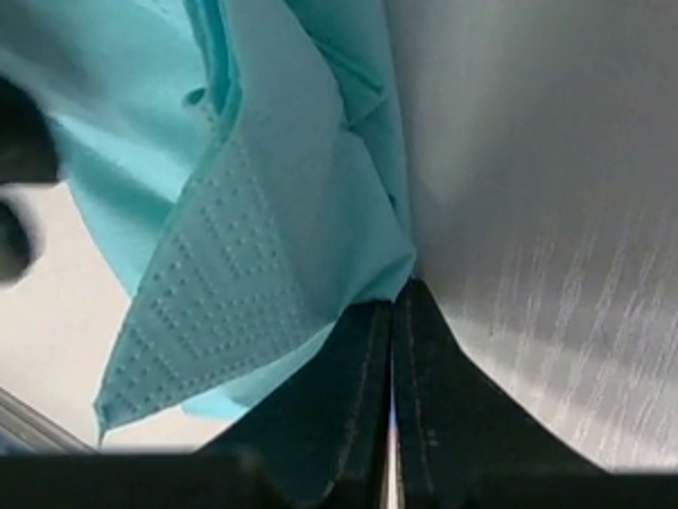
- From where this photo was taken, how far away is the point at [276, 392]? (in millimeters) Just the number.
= 96
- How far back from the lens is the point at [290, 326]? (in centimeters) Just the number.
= 11.7
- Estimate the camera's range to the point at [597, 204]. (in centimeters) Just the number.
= 11.4
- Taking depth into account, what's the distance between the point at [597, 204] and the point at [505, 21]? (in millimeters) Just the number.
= 28
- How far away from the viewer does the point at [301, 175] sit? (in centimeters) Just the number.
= 10.9
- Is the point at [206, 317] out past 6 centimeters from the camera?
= yes
